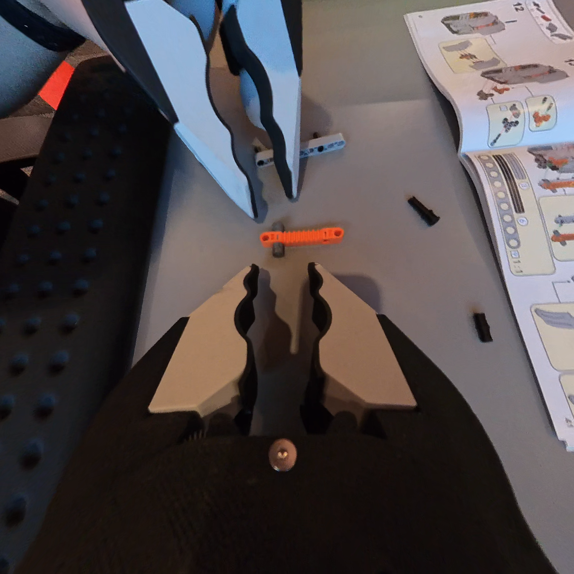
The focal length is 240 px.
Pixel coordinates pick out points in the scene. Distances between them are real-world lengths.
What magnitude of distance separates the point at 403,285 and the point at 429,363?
8.5 cm

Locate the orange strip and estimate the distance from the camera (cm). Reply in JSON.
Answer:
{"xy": [301, 237], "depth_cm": 16.0}

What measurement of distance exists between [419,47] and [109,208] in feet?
0.97

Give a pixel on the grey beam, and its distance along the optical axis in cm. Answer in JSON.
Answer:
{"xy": [323, 147], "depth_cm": 18.8}

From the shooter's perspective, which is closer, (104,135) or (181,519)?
(181,519)

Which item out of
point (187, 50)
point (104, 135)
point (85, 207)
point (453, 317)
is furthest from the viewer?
point (104, 135)

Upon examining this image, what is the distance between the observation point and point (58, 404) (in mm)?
125

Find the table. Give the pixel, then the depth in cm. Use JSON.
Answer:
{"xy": [372, 130], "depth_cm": 19.3}

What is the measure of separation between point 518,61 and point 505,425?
10.73 inches

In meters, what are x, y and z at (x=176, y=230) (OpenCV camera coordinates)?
(-0.082, -0.042, 0.179)

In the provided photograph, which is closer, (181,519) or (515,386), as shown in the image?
(181,519)

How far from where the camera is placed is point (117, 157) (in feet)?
0.59

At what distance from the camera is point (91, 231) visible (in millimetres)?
159

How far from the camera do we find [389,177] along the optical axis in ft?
0.58

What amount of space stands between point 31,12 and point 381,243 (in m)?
0.27

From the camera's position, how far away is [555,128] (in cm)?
16.7

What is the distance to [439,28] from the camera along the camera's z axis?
0.22m

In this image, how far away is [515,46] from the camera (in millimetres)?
204

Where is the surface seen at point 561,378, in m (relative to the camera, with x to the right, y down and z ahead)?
(0.143, 0.047, 0.125)

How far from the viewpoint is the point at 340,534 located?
0.04 meters
